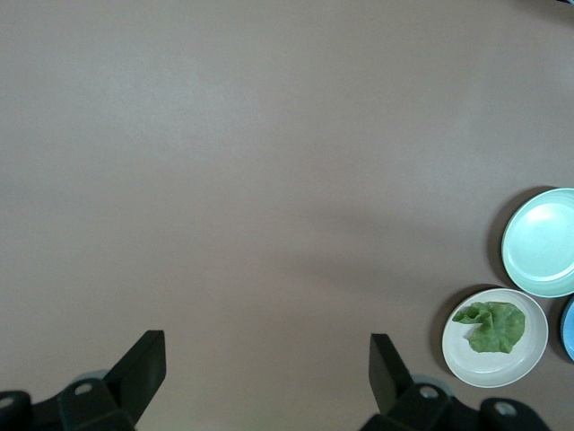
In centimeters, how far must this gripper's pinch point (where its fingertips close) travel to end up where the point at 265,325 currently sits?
49.5

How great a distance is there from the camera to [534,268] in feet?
2.061

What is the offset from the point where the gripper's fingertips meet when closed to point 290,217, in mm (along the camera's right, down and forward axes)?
(11, -65, 441)

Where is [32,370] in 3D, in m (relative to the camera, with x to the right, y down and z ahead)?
(-0.477, 0.280, 0.640)

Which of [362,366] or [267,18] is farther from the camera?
[362,366]

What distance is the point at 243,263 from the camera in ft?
2.025

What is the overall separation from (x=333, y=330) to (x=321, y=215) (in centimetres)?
22.0

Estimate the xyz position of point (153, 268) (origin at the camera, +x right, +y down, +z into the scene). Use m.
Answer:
(-0.240, 0.086, 0.613)

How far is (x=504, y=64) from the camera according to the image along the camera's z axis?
0.572m

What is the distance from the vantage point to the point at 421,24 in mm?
557

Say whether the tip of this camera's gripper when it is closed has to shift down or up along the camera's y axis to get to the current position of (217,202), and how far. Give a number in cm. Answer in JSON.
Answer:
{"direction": "up", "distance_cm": 9.1}

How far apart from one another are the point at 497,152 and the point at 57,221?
768mm

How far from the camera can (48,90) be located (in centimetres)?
55.4

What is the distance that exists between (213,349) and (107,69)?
0.514 meters

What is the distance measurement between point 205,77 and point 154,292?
1.246 feet

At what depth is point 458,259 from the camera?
63.1 centimetres

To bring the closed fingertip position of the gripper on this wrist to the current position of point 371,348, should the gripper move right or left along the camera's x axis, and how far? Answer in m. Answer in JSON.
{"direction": "right", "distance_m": 0.045}

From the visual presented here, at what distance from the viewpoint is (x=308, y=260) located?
62.1cm

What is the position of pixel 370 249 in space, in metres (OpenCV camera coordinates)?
(0.145, 0.053, 0.621)

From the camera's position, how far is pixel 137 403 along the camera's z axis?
12.5cm

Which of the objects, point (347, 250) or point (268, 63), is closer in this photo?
point (268, 63)

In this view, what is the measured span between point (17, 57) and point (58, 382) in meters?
0.568

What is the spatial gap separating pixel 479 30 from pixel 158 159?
56.9 centimetres

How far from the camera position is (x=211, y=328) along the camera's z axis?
0.637m
